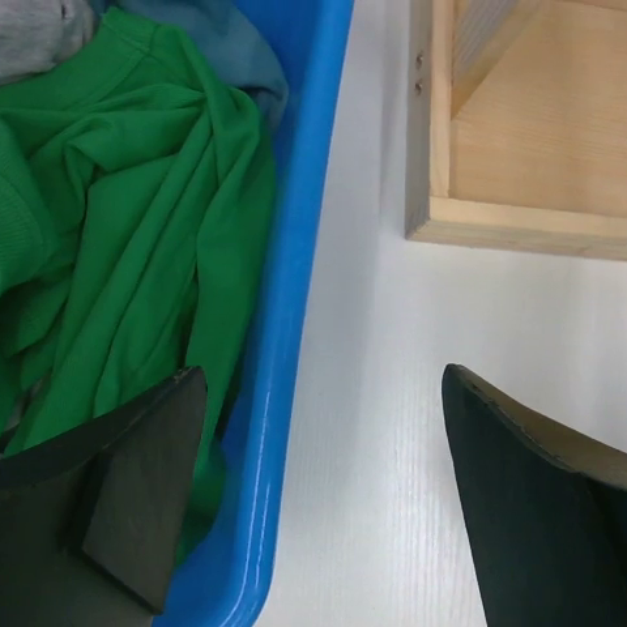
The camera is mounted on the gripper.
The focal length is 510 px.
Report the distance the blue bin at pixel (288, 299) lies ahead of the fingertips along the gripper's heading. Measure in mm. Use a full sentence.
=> The blue bin at pixel (288, 299) lies ahead of the gripper tips, along the gripper axis, by 74mm.
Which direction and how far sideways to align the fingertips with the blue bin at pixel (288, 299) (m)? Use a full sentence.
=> Measured left/right from the fingertips, the blue bin at pixel (288, 299) sits 0.016m to the left.
